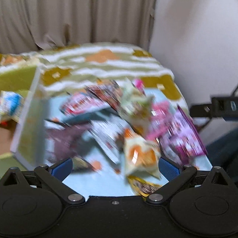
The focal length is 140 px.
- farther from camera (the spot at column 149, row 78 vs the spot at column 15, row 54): the spot at column 15, row 54
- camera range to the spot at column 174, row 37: 0.97 m
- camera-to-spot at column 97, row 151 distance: 0.33 m
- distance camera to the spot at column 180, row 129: 0.28 m
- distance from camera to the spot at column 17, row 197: 0.05 m
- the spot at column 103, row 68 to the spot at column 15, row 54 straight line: 1.07 m
